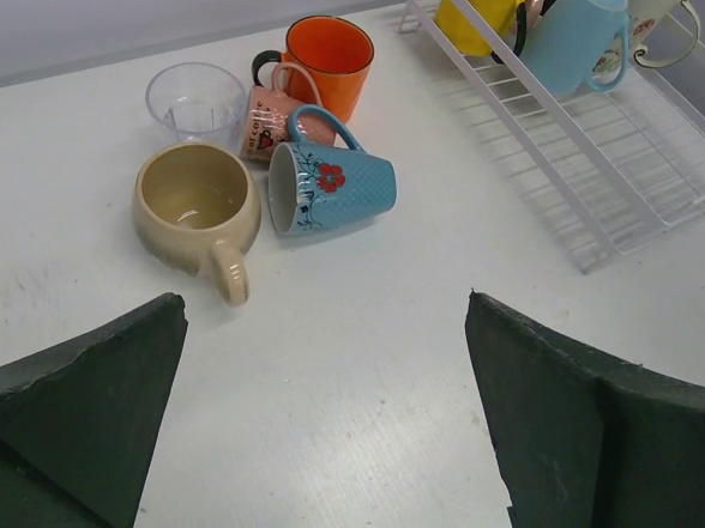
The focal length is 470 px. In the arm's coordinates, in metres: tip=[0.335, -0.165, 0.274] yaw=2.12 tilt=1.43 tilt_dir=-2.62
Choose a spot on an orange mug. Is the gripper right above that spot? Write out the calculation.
Orange mug: at (332, 48)
Going straight down, the gripper lands at: (269, 435)
Offset right in the image ≈ 0.032 m
Offset up in the image ≈ 0.382 m
Image right, in the arm's axes = (cos(yaw), sin(yaw)) = (cos(2.12), sin(2.12)) = (-0.522, 0.853)
Image up, in the arm's axes = (-sin(yaw), cos(yaw)) = (-0.853, -0.522)
Move = offset right * image right + offset up * image up = 0.032 * (-0.522, 0.853) + 0.382 * (-0.853, -0.522) = (-0.343, -0.172) m
New position = tip + move = (0.335, -0.165) + (-0.343, -0.172) = (-0.008, -0.337) m
Length of the move = sqrt((-0.343)^2 + (-0.172)^2) = 0.384 m
Lined up (within 0.02 m)? 0.384 >= 0.02, so no
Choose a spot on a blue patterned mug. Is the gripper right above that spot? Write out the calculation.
Blue patterned mug: at (321, 187)
Going straight down, the gripper lands at: (269, 435)
Offset right in the image ≈ 0.023 m
Offset up in the image ≈ 0.183 m
Image right, in the arm's axes = (cos(yaw), sin(yaw)) = (cos(2.12), sin(2.12)) = (-0.522, 0.853)
Image up, in the arm's axes = (-sin(yaw), cos(yaw)) = (-0.853, -0.522)
Move = offset right * image right + offset up * image up = 0.023 * (-0.522, 0.853) + 0.183 * (-0.853, -0.522) = (-0.168, -0.076) m
New position = tip + move = (0.335, -0.165) + (-0.168, -0.076) = (0.167, -0.241) m
Length of the move = sqrt((-0.168)^2 + (-0.076)^2) = 0.184 m
Lined up (within 0.02 m)? 0.184 >= 0.02, so no
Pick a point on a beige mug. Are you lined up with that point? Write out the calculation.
Beige mug: at (197, 213)
Going straight down, the gripper lands at: (269, 435)
Offset right in the image ≈ -0.081 m
Offset up in the image ≈ 0.182 m
Image right, in the arm's axes = (cos(yaw), sin(yaw)) = (cos(2.12), sin(2.12)) = (-0.522, 0.853)
Image up, in the arm's axes = (-sin(yaw), cos(yaw)) = (-0.853, -0.522)
Move = offset right * image right + offset up * image up = -0.081 * (-0.522, 0.853) + 0.182 * (-0.853, -0.522) = (-0.113, -0.164) m
New position = tip + move = (0.335, -0.165) + (-0.113, -0.164) = (0.222, -0.329) m
Length of the move = sqrt((-0.113)^2 + (-0.164)^2) = 0.199 m
Lined up (within 0.02 m)? 0.199 >= 0.02, so no
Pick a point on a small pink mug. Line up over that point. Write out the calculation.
Small pink mug: at (271, 108)
Going straight down, the gripper lands at: (269, 435)
Offset right in the image ≈ -0.025 m
Offset up in the image ≈ 0.271 m
Image right, in the arm's axes = (cos(yaw), sin(yaw)) = (cos(2.12), sin(2.12)) = (-0.522, 0.853)
Image up, in the arm's axes = (-sin(yaw), cos(yaw)) = (-0.853, -0.522)
Move = offset right * image right + offset up * image up = -0.025 * (-0.522, 0.853) + 0.271 * (-0.853, -0.522) = (-0.218, -0.163) m
New position = tip + move = (0.335, -0.165) + (-0.218, -0.163) = (0.117, -0.328) m
Length of the move = sqrt((-0.218)^2 + (-0.163)^2) = 0.272 m
Lined up to begin with (within 0.02 m)? 0.272 >= 0.02, so no
